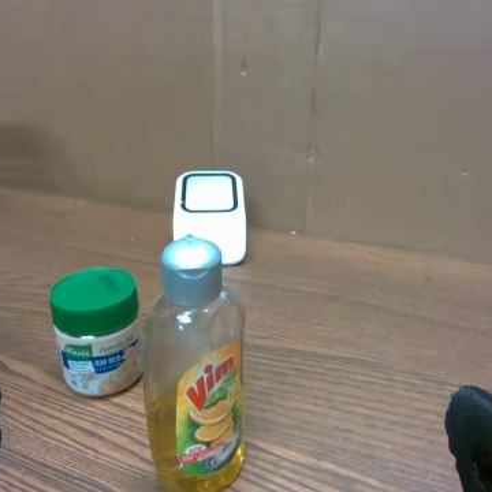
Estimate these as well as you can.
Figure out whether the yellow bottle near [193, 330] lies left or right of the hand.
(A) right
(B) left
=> (B)
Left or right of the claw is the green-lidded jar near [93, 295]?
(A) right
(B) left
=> (B)
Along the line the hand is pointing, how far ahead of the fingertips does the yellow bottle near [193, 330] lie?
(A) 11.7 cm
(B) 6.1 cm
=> (A)
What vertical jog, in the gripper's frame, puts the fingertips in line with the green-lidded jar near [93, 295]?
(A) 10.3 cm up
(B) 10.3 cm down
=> (B)
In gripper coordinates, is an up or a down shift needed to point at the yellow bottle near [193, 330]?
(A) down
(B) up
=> (A)
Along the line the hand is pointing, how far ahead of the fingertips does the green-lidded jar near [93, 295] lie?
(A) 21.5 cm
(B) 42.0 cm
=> (A)
